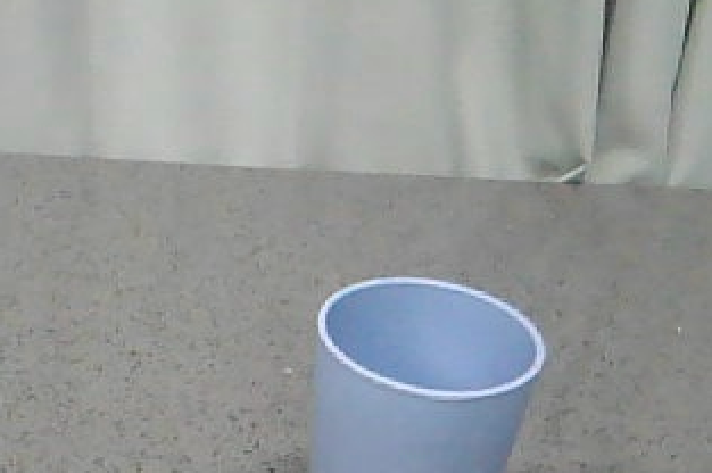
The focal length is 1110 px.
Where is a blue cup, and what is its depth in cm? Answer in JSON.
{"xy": [431, 364], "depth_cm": 43.4}
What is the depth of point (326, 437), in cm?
39.5
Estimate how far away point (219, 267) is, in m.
0.64
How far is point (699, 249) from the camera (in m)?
0.70
